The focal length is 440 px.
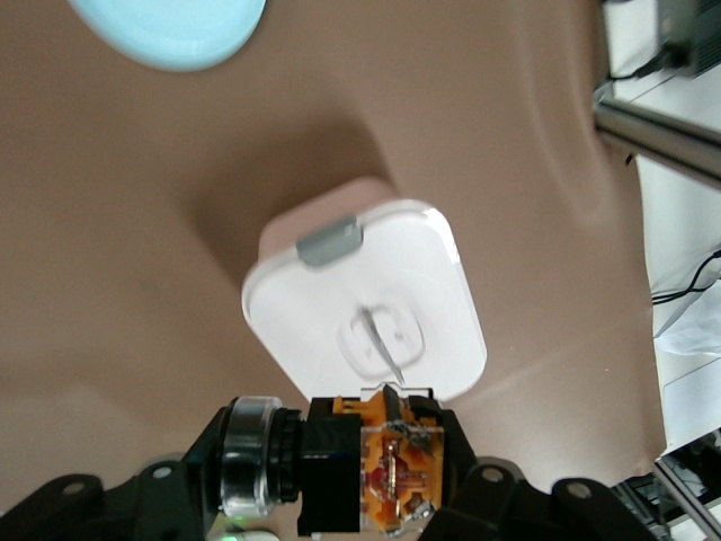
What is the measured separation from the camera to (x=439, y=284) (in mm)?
500

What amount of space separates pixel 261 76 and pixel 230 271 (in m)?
0.255

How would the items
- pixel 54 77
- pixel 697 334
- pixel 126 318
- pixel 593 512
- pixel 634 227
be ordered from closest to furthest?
pixel 593 512
pixel 54 77
pixel 126 318
pixel 634 227
pixel 697 334

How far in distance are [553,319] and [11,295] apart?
85.0 cm

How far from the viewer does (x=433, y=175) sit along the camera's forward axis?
59.3 cm

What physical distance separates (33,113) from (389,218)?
379mm

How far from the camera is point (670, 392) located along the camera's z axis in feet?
3.655

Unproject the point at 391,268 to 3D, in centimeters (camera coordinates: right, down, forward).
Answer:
(2.9, -0.7, 47.0)

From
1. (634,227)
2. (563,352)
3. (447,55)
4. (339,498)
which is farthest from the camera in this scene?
(563,352)

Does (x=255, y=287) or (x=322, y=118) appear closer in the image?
(x=255, y=287)

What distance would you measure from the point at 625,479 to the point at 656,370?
21.02 inches

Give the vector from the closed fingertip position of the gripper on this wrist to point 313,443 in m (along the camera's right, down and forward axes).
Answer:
(-0.004, -0.015, -0.043)

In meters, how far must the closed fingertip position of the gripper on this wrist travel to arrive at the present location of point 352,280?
0.306

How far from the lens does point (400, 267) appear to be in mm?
472

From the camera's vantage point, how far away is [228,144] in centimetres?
50.7

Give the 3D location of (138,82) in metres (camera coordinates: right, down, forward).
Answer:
(-0.235, -0.200, 0.449)

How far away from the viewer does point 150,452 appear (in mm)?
755

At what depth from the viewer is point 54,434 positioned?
680mm

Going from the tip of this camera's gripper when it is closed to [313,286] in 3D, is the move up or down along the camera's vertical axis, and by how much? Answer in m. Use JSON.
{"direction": "up", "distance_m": 0.050}

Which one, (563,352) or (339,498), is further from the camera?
(563,352)

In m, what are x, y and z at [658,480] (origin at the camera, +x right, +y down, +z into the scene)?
(0.896, 0.626, 1.318)

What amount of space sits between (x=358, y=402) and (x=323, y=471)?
0.075 ft

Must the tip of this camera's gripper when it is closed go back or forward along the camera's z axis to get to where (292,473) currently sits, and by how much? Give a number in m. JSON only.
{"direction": "back", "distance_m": 0.042}

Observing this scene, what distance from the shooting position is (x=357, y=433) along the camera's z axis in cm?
12.3

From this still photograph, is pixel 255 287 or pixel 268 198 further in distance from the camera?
pixel 268 198

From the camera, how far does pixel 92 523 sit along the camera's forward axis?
100 mm

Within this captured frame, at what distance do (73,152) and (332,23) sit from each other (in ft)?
1.029
